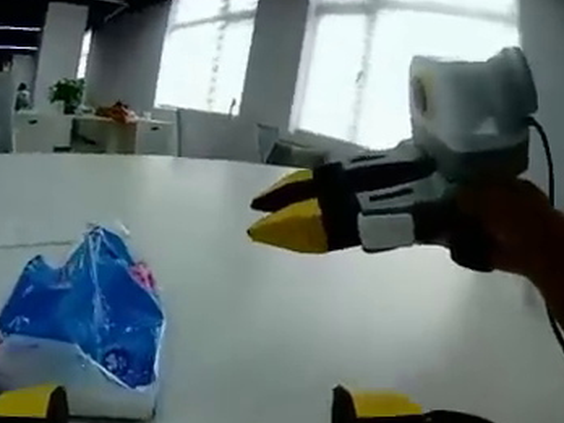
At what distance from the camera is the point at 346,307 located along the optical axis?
1.126 ft

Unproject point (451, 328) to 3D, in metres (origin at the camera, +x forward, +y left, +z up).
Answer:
(0.342, -0.198, -0.125)

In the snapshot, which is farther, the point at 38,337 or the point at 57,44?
the point at 57,44

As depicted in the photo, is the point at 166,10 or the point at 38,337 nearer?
the point at 38,337

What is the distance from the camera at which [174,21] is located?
357.3 cm

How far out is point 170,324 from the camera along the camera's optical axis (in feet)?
0.808

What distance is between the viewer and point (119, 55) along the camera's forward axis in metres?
4.418

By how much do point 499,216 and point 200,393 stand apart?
8.49 inches

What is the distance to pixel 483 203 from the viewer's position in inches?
7.37

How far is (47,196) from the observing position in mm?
457

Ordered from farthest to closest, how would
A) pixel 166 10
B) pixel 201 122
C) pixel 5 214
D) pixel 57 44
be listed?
pixel 57 44
pixel 166 10
pixel 201 122
pixel 5 214

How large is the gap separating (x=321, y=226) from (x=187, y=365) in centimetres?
12.7

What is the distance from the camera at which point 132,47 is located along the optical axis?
4192mm

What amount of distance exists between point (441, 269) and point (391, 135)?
1.791m

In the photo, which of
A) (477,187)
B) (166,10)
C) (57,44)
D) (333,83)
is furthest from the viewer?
(57,44)

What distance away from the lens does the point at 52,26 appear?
4038mm

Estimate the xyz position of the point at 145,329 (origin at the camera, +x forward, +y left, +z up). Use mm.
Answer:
(178, 77, -68)

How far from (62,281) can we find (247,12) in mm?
3298

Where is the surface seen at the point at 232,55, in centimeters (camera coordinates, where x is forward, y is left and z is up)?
(301.0, 41.0, 147.6)

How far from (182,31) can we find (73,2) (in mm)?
2741

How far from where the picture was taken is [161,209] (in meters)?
0.513

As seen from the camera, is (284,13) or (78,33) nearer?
(284,13)

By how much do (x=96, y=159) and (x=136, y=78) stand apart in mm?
3950
